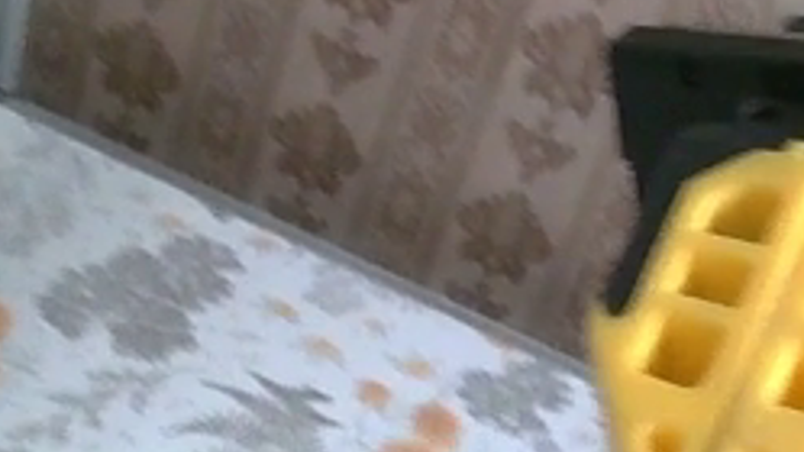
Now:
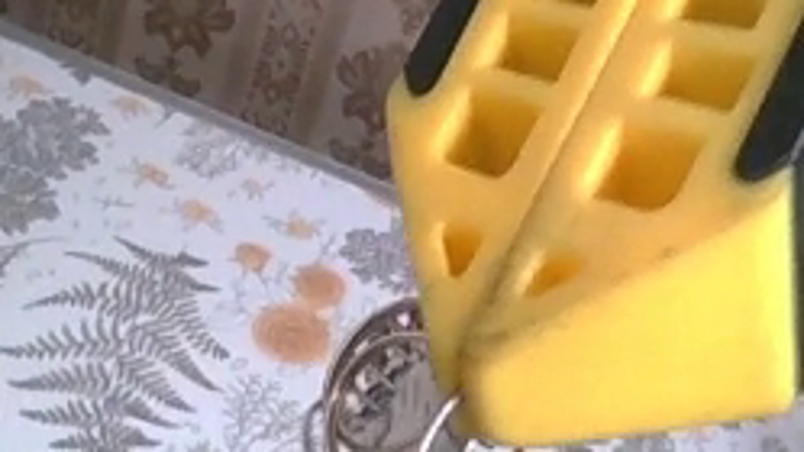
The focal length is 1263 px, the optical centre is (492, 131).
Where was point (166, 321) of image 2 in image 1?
out of view
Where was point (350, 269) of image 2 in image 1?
[465, 409]
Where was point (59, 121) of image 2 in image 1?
[199, 256]
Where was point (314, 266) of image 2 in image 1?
[432, 405]
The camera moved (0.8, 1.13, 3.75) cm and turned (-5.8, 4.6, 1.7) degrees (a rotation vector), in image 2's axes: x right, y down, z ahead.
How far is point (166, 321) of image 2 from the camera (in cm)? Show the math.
Match in image 1: out of view, so can't triangulate
Depth: about 62.2 cm
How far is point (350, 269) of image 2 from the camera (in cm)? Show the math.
Match in image 1: (465, 409)
Lens distortion: small
With the camera's turn undone = (465, 409) rotated by (5.8, -4.6, -1.7) degrees = (371, 281)
Shift in x = 371 - 350 = 21 px
Pixels from centre = 371 - 492 = -121 px
Depth = (focal length * move right - pixels from centre * move ahead) / shift = (1263 * 0.8 - (-121) * 3.75) / 21 = (1010.4 - (-453.75)) / 21 = 1464.15 / 21 = 69.7 cm
